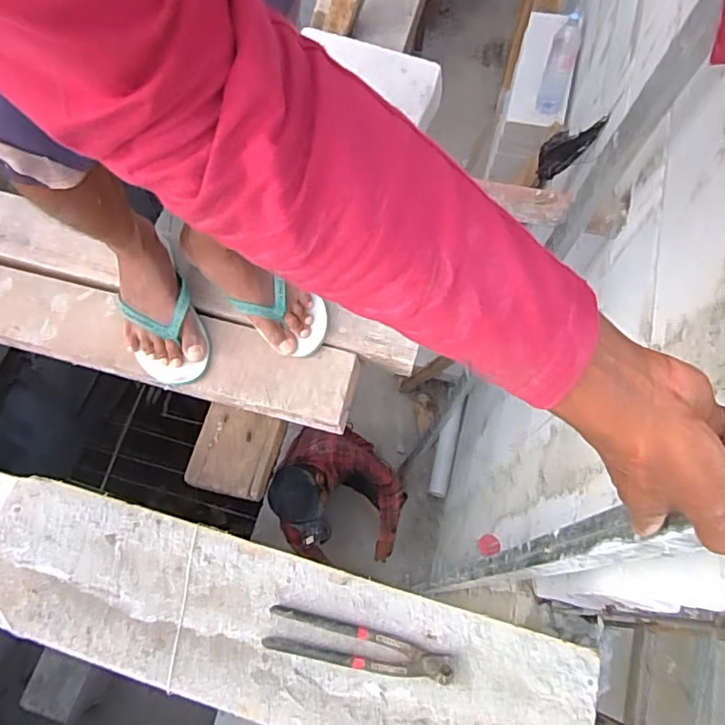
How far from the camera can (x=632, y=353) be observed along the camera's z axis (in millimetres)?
290

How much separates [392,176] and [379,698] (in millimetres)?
604

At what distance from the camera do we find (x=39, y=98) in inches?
7.85

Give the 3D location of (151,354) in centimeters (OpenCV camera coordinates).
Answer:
(-31.4, -1.2, 81.1)

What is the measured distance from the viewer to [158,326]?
31.80 inches

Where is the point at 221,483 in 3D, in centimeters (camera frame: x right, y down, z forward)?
(-21.5, 18.3, 82.8)

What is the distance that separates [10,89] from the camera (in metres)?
0.20

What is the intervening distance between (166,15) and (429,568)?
2.56 meters

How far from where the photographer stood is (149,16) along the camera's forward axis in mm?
168

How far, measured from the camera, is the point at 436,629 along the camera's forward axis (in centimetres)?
65.7

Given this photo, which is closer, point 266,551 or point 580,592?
point 266,551

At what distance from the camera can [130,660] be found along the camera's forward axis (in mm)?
631

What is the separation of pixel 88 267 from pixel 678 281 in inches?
34.18

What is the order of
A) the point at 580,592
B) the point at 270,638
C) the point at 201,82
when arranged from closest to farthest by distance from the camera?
1. the point at 201,82
2. the point at 270,638
3. the point at 580,592

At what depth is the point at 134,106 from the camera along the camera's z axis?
0.638 feet

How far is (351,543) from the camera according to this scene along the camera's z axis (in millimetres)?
2373

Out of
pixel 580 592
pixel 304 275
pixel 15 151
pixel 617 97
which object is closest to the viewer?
pixel 304 275

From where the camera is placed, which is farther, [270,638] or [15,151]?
[270,638]

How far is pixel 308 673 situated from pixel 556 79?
200.2cm

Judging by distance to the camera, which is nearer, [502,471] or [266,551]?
[266,551]

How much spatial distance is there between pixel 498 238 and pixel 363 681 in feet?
1.87

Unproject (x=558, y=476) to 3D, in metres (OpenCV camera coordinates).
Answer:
(0.361, 0.211, 1.024)

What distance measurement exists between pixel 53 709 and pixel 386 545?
135.9cm
